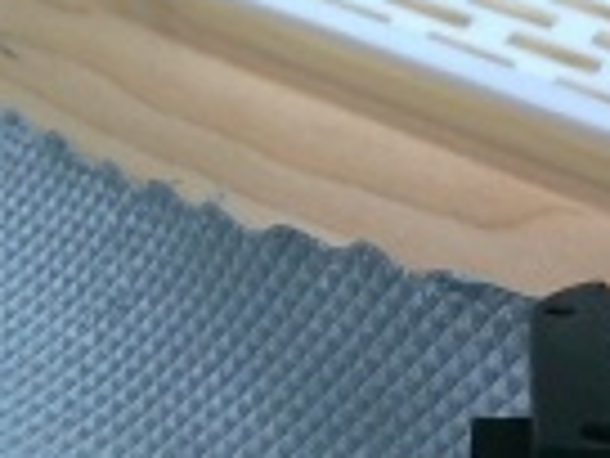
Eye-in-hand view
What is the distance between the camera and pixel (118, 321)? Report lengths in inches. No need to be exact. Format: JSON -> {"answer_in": 7}
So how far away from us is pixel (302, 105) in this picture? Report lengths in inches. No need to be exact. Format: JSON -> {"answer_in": 9}
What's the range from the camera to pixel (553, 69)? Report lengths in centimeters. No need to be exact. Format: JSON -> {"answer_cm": 20}
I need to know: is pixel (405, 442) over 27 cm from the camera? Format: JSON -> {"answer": false}
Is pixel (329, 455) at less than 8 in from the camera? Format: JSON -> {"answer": true}
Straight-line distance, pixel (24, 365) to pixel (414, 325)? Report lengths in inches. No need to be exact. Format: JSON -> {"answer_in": 3}
